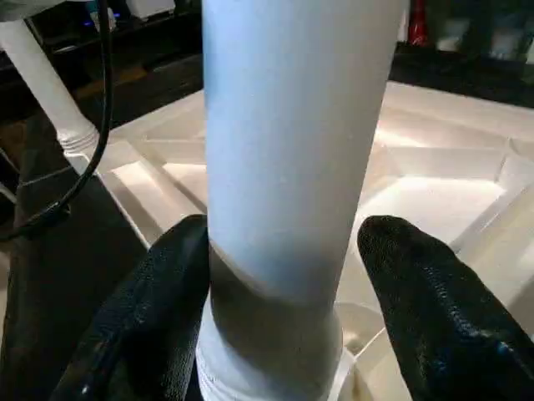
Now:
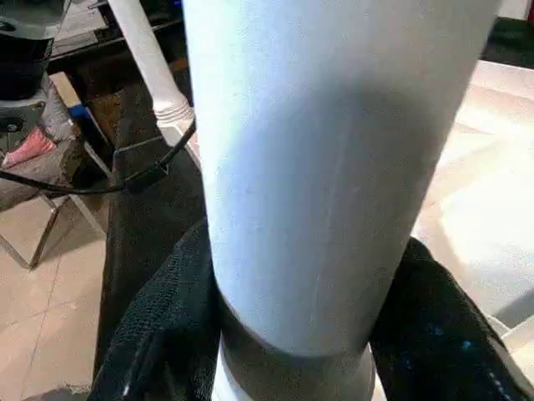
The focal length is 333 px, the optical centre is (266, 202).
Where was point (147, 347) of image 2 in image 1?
on the gripper
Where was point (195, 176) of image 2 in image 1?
[109, 207]
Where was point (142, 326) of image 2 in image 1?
on the gripper
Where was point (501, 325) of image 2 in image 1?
hidden
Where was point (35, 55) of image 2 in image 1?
out of view
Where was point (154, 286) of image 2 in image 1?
on the gripper
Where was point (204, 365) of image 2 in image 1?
on the gripper
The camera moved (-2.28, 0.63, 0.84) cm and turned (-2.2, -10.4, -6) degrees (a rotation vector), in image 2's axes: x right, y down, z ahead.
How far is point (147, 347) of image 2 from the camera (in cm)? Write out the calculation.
Match in image 1: it moves with the camera, so can't triangulate
Depth ~ 5.4 cm
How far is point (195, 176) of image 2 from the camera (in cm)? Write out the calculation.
Match in image 1: (109, 207)
Lens distortion: small
With the camera's turn undone = (109, 207) rotated by (2.2, 10.4, 6) degrees = (178, 182)
Shift in x = 178 - 195 = -17 px
Pixels from centre = 178 - 266 = -88 px
Depth = (focal length * move right - pixels from centre * move ahead) / shift = (333 * (-2.28) - (-88) * 0.84) / (-17) = (-759.24 - (-73.92)) / (-17) = -685.32 / (-17) = 40.3 cm
